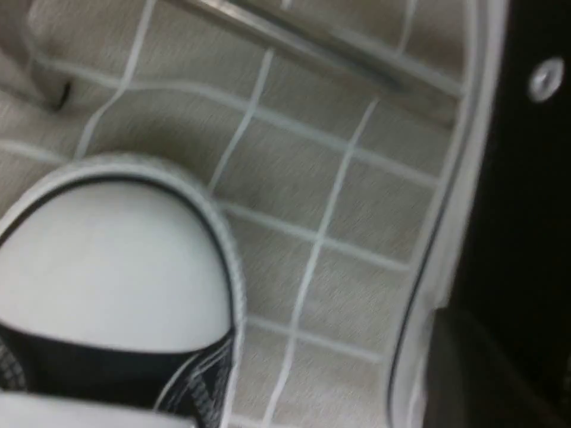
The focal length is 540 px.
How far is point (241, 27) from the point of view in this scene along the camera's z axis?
0.200m

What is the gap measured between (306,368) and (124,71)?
0.130 metres

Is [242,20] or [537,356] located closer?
[537,356]

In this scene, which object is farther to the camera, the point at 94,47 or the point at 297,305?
the point at 297,305

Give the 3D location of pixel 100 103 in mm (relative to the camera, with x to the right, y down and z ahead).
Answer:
(-64, -38, 185)

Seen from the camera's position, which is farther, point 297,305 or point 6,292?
point 297,305

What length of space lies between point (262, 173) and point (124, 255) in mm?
75

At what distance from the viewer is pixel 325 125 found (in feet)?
0.690

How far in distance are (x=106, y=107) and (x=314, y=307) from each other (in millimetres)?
108

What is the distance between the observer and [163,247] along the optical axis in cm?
14.7

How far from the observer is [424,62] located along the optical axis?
22.0 centimetres

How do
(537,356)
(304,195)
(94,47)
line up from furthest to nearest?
(304,195)
(94,47)
(537,356)

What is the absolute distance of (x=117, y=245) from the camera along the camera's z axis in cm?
14.2

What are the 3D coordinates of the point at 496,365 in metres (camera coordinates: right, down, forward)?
(0.037, 0.026, 0.094)

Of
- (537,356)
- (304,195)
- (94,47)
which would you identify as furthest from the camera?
(304,195)

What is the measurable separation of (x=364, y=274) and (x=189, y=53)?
4.28 inches

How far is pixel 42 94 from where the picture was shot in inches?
7.00

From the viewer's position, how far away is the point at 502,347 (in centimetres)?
10.6

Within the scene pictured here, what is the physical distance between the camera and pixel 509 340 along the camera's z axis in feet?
0.342

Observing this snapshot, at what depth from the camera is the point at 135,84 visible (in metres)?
0.189

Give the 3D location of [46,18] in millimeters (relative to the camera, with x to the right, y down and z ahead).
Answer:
(-80, -65, 181)

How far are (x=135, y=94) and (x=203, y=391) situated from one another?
0.341 feet

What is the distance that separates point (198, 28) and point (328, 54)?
1.98 inches
